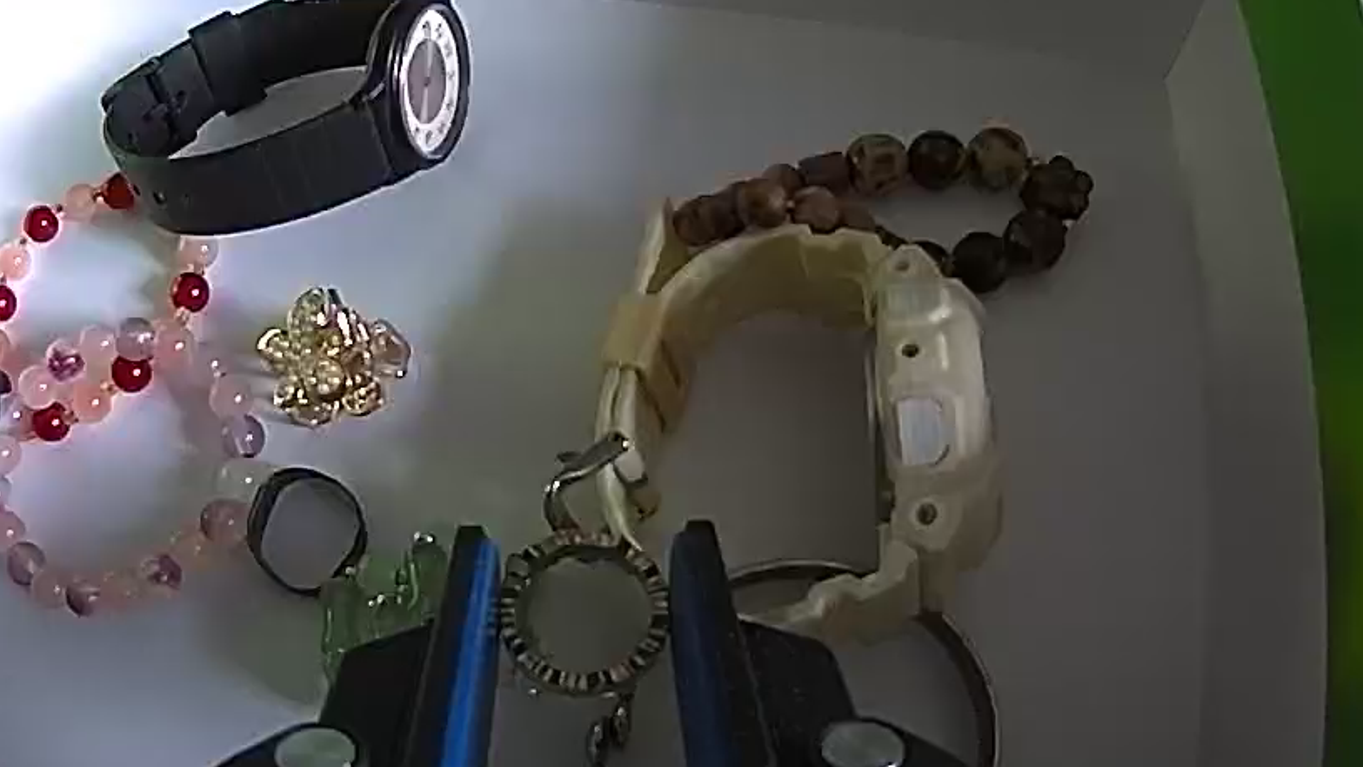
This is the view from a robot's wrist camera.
**Question:** If you use the round metal pendant at [585, 614] as a reference, is the gold flower brooch at [329, 355] on the left or the right in the photo?
A. left
B. right
**Answer:** A

**Question:** To get to the round metal pendant at [585, 614], does the gold flower brooch at [329, 355] need to travel up or down in the frame?
A. down
B. up
**Answer:** A

**Question:** Is the gold flower brooch at [329, 355] too wide for fingers limited to a 60 mm opening?
A. Yes
B. No
**Answer:** B

